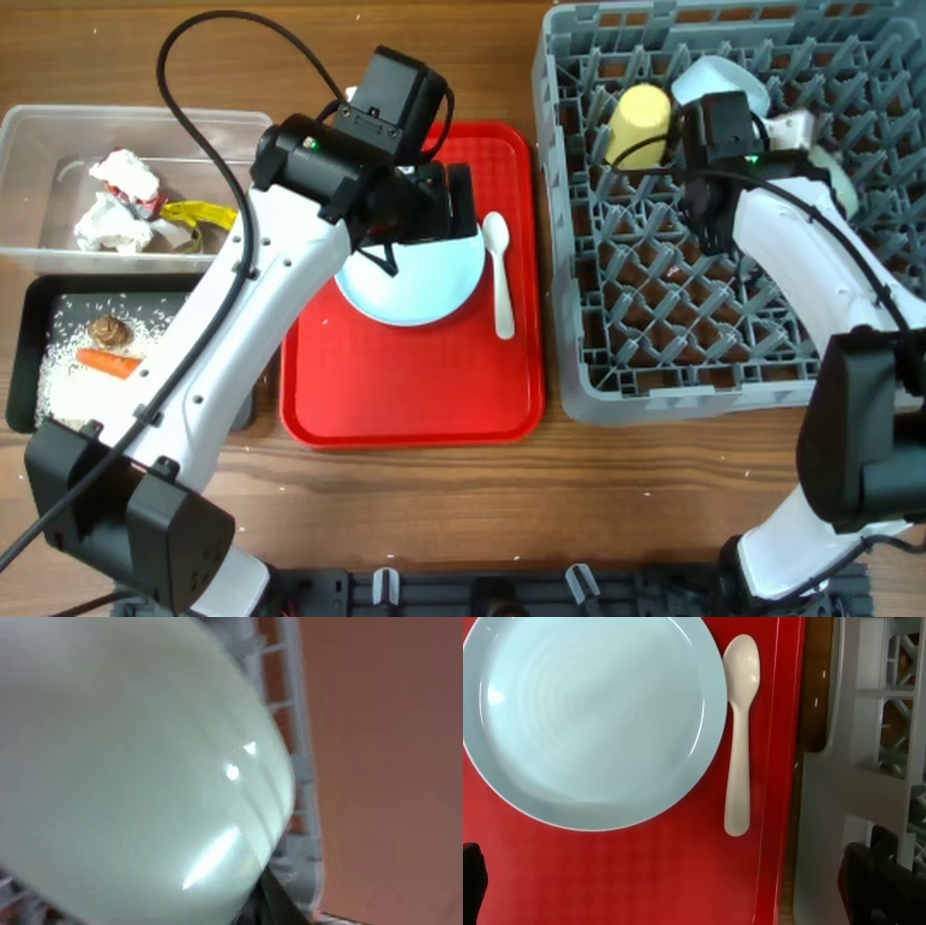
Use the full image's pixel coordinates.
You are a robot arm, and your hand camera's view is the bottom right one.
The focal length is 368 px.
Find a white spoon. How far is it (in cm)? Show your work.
Pixel: (739, 732)
Edges: (741, 634), (741, 835)
Apparent span = 835 - 634 = 201 px
Actual span ≈ 16.0 cm
Depth = focal length × actual span / apparent span = 368 × 16.0 / 201 = 29.3 cm
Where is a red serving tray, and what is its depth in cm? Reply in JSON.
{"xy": [586, 866], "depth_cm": 28.6}
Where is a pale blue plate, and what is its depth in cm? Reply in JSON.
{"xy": [591, 693], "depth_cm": 26.8}
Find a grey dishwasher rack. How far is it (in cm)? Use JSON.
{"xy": [832, 765], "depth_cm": 27.6}
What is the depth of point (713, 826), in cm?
30.0
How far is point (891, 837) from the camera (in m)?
0.23
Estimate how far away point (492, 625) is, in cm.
24.5
